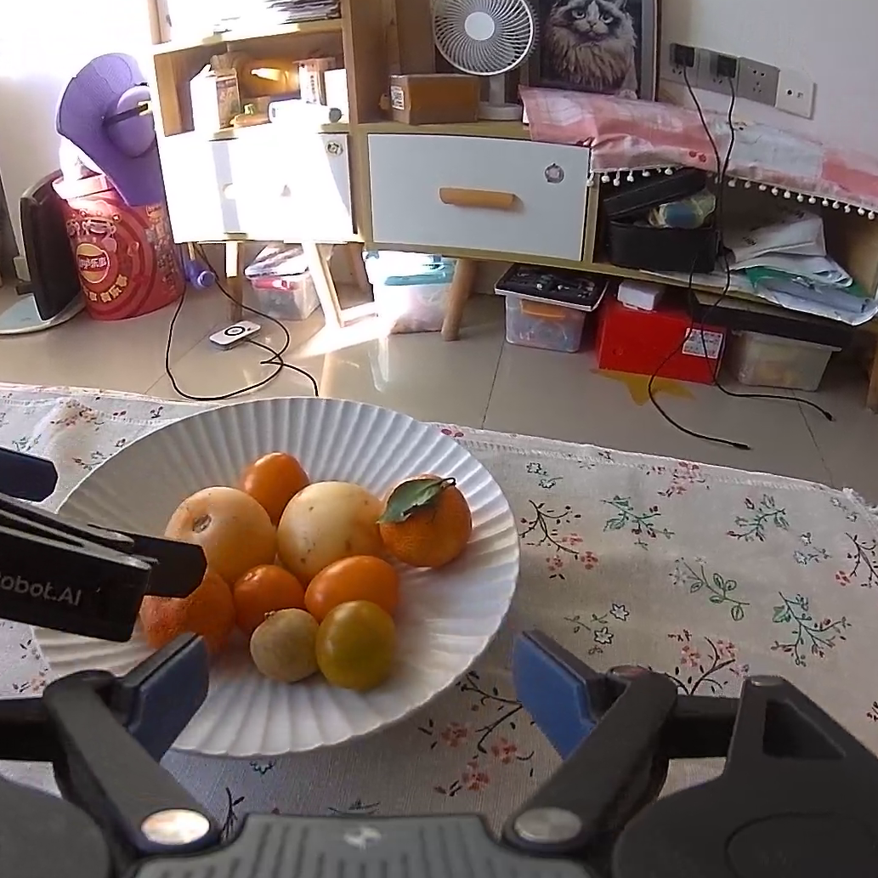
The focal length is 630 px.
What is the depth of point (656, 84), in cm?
89.8
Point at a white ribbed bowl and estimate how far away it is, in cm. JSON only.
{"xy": [452, 611], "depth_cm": 23.9}
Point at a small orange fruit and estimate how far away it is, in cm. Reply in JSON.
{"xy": [424, 523], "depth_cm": 24.6}
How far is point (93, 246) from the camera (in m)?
1.223
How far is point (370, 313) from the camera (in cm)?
124.4
